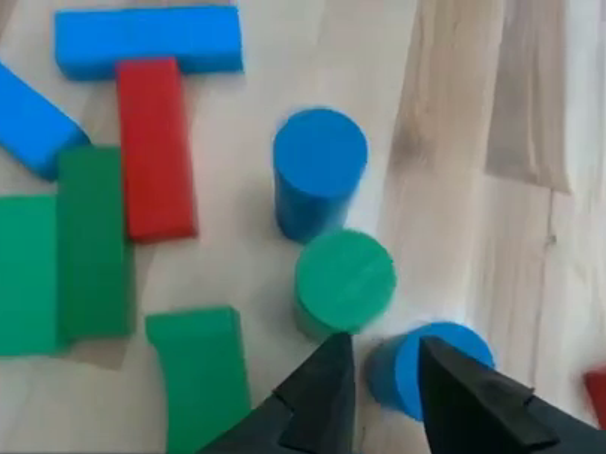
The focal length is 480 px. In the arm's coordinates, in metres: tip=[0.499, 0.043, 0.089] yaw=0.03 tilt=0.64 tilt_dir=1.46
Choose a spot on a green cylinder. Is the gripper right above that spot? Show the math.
Green cylinder: pixel (347, 281)
Where the gripper would land: (351, 376)
Gap right in the picture ≈ -0.007 m
Gap up in the picture ≈ 0.023 m
Picture right, in the arm's axes = (cos(yaw), sin(yaw)) = (cos(0.03), sin(0.03)) = (1.000, 0.030)
Picture up, in the arm's axes = (-sin(yaw), cos(yaw)) = (-0.030, 1.000)
Move = gap right × picture right + gap up × picture up = -0.007 × (1.000, 0.030) + 0.023 × (-0.030, 1.000) = (-0.008, 0.023) m
Goal = tip + move = (0.499, 0.043) + (-0.008, 0.023) = (0.491, 0.066) m
Distance to move = √((-0.008)² + 0.023²) = 0.024 m
Lined up (within 0.02 m)? 0.024 ≥ 0.02, so no
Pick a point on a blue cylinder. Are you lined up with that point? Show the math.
Blue cylinder: pixel (320, 157)
Where the gripper would land: (351, 376)
Gap right in the picture ≈ -0.016 m
Gap up in the picture ≈ 0.062 m
Picture right, in the arm's axes = (cos(yaw), sin(yaw)) = (cos(0.03), sin(0.03)) = (1.000, 0.030)
Picture up, in the arm's axes = (-sin(yaw), cos(yaw)) = (-0.030, 1.000)
Move = gap right × picture right + gap up × picture up = -0.016 × (1.000, 0.030) + 0.062 × (-0.030, 1.000) = (-0.018, 0.062) m
Goal = tip + move = (0.499, 0.043) + (-0.018, 0.062) = (0.481, 0.105) m
Distance to move = √((-0.018)² + 0.062²) = 0.065 m
Lined up (within 0.02 m)? 0.065 ≥ 0.02, so no
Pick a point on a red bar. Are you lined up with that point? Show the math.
Red bar: pixel (157, 142)
Where the gripper would land: (351, 376)
Gap right in the picture ≈ -0.079 m
Gap up in the picture ≈ 0.088 m
Picture right, in the arm's axes = (cos(yaw), sin(yaw)) = (cos(0.03), sin(0.03)) = (1.000, 0.030)
Picture up, in the arm's axes = (-sin(yaw), cos(yaw)) = (-0.030, 1.000)
Move = gap right × picture right + gap up × picture up = -0.079 × (1.000, 0.030) + 0.088 × (-0.030, 1.000) = (-0.082, 0.086) m
Goal = tip + move = (0.499, 0.043) + (-0.082, 0.086) = (0.417, 0.129) m
Distance to move = √((-0.082)² + 0.086²) = 0.119 m
Lined up (within 0.02 m)? 0.119 ≥ 0.02, so no
